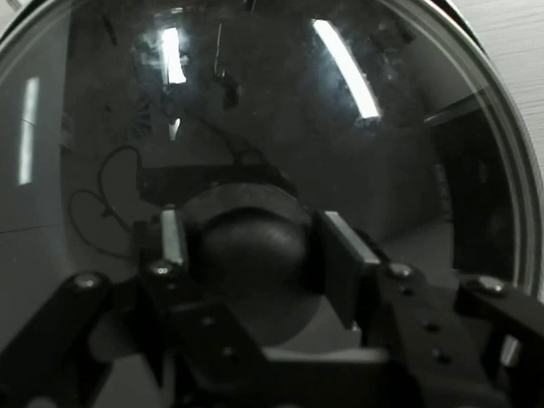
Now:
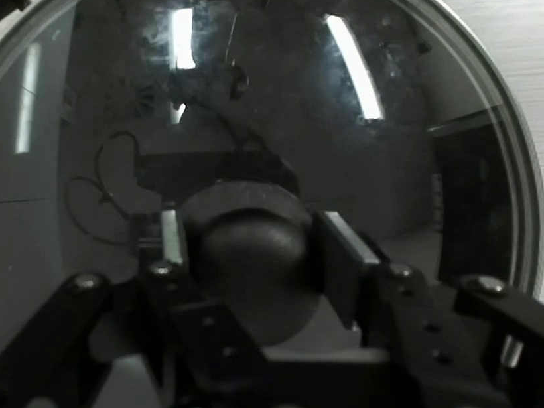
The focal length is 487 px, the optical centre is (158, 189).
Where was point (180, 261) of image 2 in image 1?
on the gripper
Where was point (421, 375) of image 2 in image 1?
on the gripper
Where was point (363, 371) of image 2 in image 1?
on the gripper
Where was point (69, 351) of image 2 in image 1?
on the gripper
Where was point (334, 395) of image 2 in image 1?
on the gripper
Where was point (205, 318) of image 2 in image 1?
on the gripper
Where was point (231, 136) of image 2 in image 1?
moved
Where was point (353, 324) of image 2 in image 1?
on the gripper
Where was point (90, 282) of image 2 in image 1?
on the gripper
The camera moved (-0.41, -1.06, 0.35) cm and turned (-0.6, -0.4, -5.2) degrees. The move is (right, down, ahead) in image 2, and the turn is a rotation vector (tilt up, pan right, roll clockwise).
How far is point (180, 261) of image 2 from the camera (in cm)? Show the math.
In image 1: it moves with the camera, so can't triangulate
Depth ~ 13.1 cm
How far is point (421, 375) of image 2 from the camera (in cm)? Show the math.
In image 1: it moves with the camera, so can't triangulate
Depth ~ 8.4 cm
